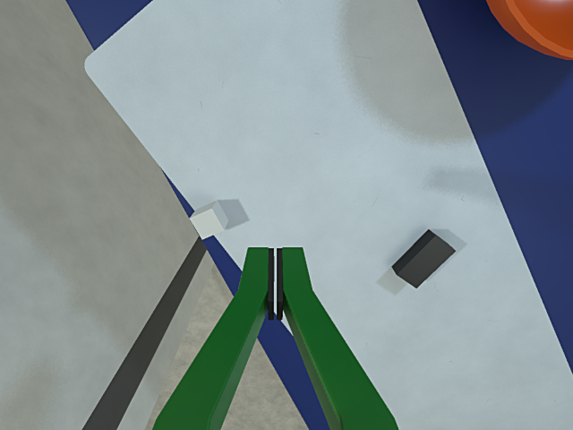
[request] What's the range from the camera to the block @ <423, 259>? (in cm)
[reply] About 24.9 centimeters from the camera.
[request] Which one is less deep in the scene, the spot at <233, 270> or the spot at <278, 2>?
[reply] I'd say the spot at <278, 2>.
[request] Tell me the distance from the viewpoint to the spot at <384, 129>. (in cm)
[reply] It's roughly 22.5 centimeters from the lens.
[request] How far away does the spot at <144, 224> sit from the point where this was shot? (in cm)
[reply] It's roughly 79.0 centimeters from the lens.
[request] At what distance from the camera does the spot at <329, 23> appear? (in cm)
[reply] The depth is 20.1 centimeters.
